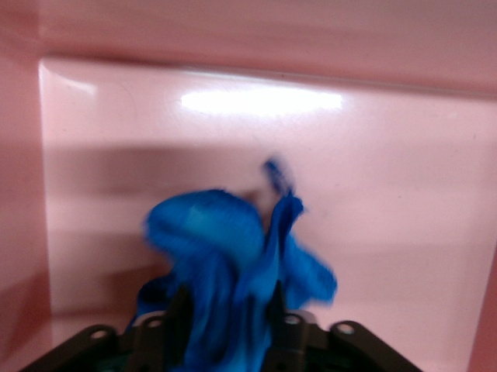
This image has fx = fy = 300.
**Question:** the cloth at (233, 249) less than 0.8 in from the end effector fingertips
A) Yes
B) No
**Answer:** B) No

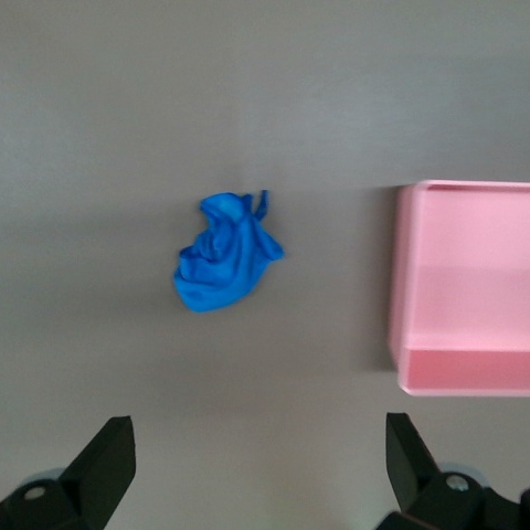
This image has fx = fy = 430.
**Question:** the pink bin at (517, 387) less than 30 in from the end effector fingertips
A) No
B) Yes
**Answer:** B) Yes

